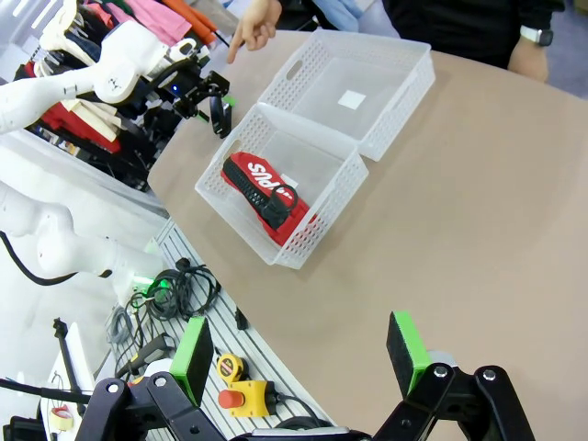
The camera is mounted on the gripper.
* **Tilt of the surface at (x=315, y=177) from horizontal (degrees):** 1
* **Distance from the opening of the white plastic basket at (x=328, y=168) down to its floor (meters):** 0.073
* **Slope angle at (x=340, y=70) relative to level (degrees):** 1
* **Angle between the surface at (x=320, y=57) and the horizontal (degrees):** 82
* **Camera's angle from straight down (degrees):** 41
